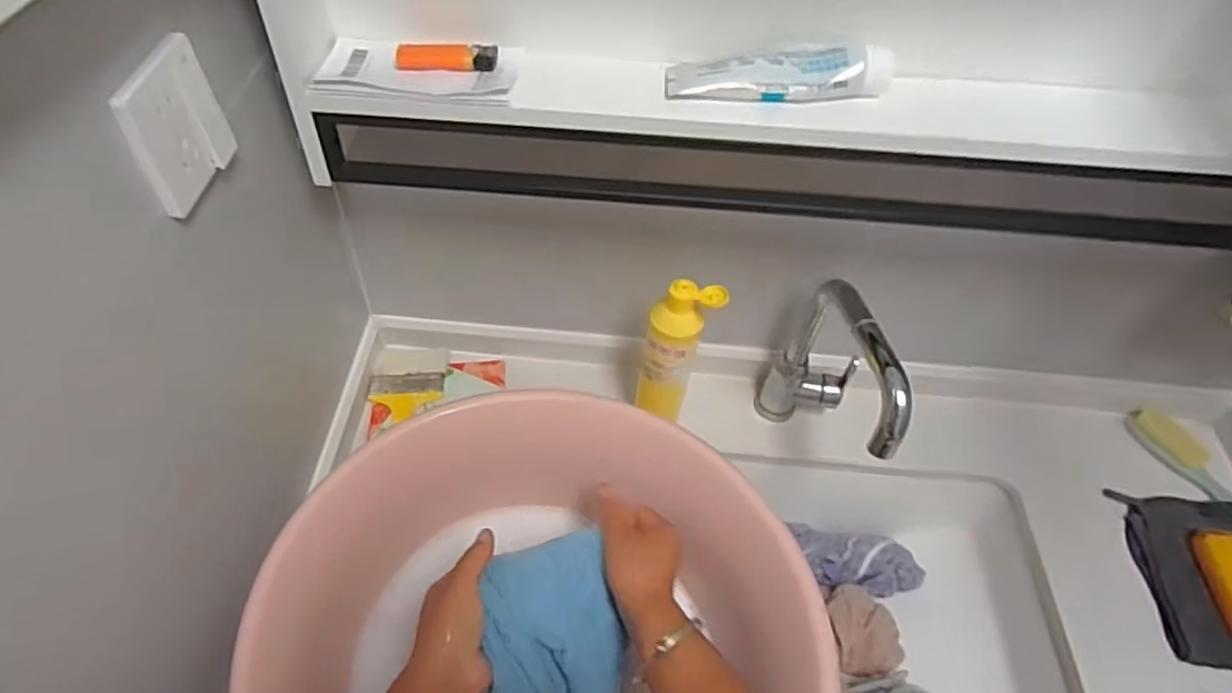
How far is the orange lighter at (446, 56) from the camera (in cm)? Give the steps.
Endpoints: (394, 58), (498, 58)
True span ~ 8.4 cm
Span in the image = 498 - 394 = 104 px
Focal length ~ 690 px
Distance from the camera = focal length * true span / span in the image = 690 * 8.4 / 104 = 55.7 cm
